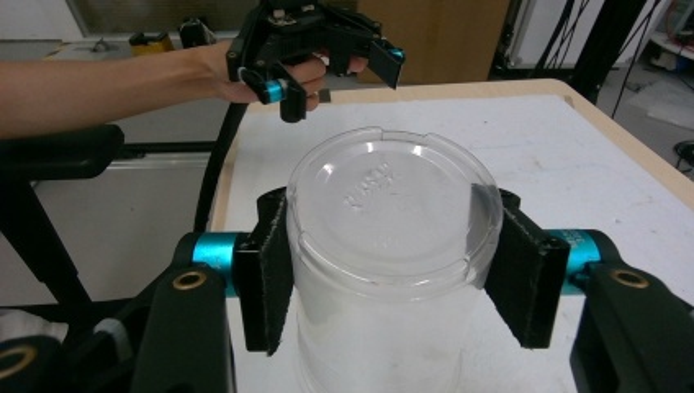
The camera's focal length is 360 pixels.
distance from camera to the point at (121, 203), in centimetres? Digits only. 128.4
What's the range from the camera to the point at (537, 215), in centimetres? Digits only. 38.0
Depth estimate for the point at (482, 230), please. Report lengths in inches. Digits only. 3.3
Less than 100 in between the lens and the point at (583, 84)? Yes.
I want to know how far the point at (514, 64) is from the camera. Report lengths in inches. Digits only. 76.2
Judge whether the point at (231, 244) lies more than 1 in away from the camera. Yes.
